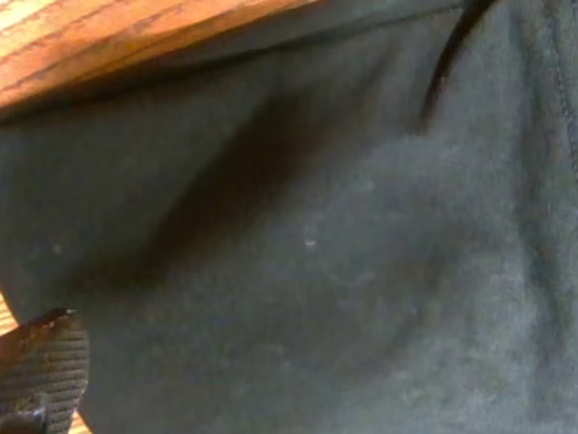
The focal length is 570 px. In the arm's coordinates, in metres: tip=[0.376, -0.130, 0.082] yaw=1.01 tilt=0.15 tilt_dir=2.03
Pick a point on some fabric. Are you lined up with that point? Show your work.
Fabric: at (352, 216)
Where the gripper would land: (330, 181)
Offset right in the image ≈ 0.007 m
Offset up in the image ≈ -0.012 m
Image right, in the arm's axes = (cos(yaw), sin(yaw)) = (cos(1.01), sin(1.01)) = (0.532, 0.847)
Image up, in the arm's axes = (-sin(yaw), cos(yaw)) = (-0.847, 0.532)
Move = offset right × image right + offset up × image up = 0.007 × (0.532, 0.847) + (-0.012) × (-0.847, 0.532) = (0.014, 0.000) m
New position = tip + move = (0.376, -0.130) + (0.014, 0.000) = (0.390, -0.130) m
Length of the move = √(0.014² + 0.000²) = 0.014 m
Lined up (within 0.02 m)? 0.014 < 0.02, so yes
